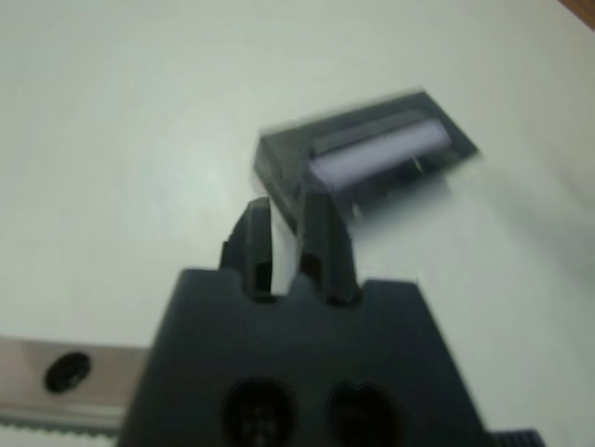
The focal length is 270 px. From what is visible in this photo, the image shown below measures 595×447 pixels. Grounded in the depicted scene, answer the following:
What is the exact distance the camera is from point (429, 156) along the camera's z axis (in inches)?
5.60

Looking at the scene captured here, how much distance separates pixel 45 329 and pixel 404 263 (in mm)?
152

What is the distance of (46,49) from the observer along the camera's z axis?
15.5 centimetres

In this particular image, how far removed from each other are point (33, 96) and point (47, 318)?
0.115m

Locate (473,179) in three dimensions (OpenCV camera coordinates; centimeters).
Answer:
(12.8, -3.0, 18.2)

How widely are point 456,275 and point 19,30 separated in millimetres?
292

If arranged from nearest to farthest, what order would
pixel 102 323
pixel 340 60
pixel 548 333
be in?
pixel 102 323 → pixel 548 333 → pixel 340 60

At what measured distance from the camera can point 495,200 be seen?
0.583 feet

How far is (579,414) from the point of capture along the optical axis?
0.122m

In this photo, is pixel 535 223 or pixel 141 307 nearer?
pixel 141 307

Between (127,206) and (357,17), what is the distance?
0.276 m

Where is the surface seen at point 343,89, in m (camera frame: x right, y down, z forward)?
(0.045, -0.097, 0.197)

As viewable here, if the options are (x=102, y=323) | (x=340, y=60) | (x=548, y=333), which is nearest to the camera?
(x=102, y=323)

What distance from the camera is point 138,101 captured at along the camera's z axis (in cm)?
14.9

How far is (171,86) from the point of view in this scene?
0.527 ft

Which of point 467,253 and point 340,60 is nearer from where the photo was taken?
point 467,253

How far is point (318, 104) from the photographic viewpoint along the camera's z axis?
182mm

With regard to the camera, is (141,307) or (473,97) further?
(473,97)

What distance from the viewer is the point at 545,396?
123 millimetres

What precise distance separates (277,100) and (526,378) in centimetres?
19.8

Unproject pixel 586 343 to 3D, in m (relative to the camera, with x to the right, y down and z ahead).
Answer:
(0.169, 0.065, 0.144)

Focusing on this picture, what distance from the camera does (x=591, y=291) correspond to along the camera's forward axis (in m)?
0.163

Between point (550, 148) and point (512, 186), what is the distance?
87mm
